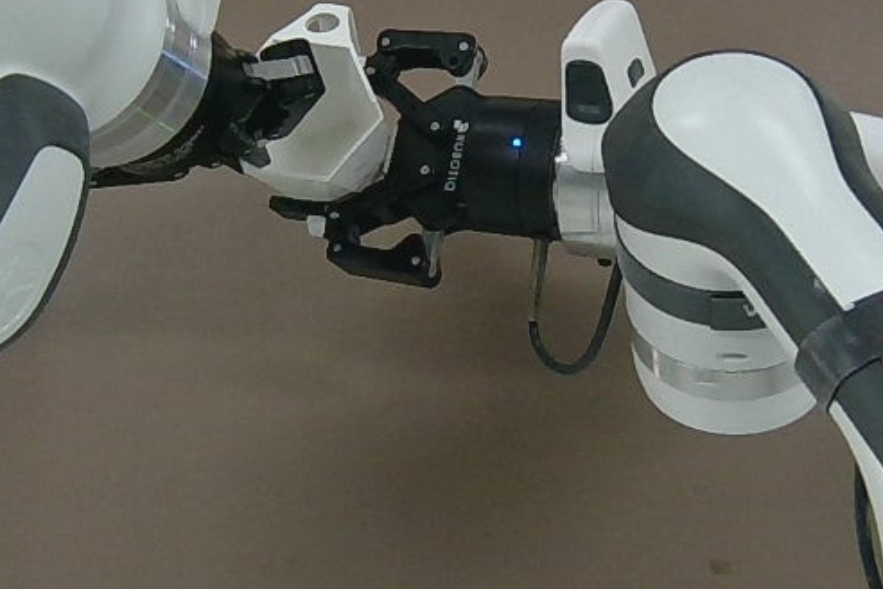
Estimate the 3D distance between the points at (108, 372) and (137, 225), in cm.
10.4
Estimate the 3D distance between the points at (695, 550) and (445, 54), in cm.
38.5
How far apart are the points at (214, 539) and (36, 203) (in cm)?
51.1
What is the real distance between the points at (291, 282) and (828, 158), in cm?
47.7
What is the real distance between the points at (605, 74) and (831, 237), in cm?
18.4
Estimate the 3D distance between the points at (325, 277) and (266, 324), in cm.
5.2
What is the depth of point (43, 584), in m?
0.838
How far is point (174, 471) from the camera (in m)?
0.843
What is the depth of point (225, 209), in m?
0.853
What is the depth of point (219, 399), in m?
0.847
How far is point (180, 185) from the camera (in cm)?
85.7
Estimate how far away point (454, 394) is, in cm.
84.5
